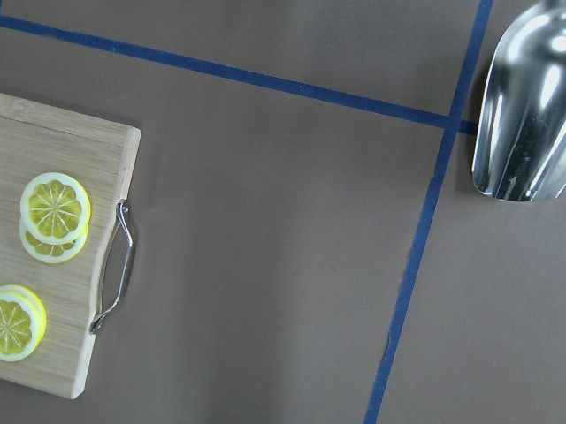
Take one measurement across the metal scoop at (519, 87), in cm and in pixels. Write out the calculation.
Real size ≈ 13.8 cm
Edge pixels: (519, 18), (519, 200)
Size in pixels = 200 - 18 = 182 px
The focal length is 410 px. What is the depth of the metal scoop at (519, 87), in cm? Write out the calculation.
Depth = focal length × real size / size in pixels = 410 × 13.8 / 182 = 31.1 cm
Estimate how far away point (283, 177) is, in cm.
34.6
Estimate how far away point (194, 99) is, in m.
0.35
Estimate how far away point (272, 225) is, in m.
0.35
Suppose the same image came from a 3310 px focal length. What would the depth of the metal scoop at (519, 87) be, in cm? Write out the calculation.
Depth = focal length × real size / size in pixels = 3310 × 13.8 / 182 = 251.0 cm
